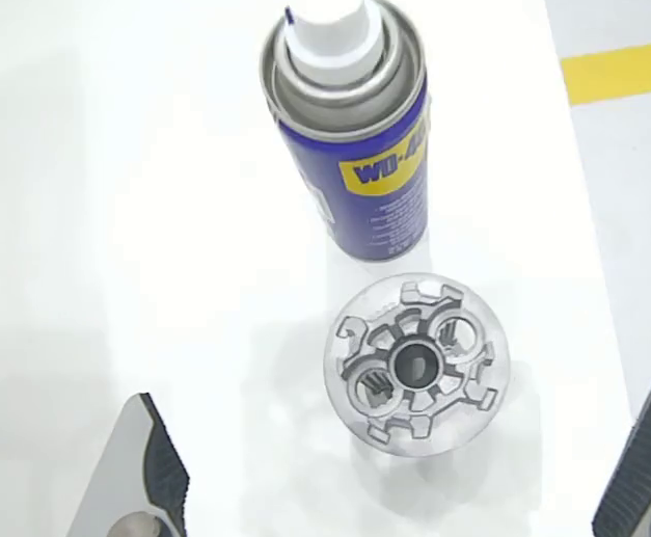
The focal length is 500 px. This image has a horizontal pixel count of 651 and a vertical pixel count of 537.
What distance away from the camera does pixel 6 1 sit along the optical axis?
30.2 centimetres

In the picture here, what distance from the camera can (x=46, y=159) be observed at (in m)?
0.270

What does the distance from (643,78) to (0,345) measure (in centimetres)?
103.7

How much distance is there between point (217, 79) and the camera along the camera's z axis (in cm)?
26.1

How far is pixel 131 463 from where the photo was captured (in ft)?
0.318

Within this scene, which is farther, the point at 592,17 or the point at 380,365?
the point at 592,17

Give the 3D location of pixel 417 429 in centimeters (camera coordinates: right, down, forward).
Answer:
(2.7, 5.2, 15.2)

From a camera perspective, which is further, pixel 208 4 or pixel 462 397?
pixel 208 4

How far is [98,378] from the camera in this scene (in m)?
0.235

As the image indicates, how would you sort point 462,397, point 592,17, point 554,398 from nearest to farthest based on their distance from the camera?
point 462,397 < point 554,398 < point 592,17

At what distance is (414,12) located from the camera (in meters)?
0.250

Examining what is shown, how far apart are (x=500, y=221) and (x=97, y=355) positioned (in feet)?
0.608

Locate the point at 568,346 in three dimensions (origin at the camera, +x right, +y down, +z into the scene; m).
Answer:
(0.098, 0.033, 0.193)

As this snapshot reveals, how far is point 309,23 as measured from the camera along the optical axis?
122 mm

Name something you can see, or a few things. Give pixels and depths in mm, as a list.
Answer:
- blue spray can (350, 137): 138 mm

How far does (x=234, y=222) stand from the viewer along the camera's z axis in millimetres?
240

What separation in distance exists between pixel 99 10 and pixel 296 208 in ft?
0.494

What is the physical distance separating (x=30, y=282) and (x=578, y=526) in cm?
26.2
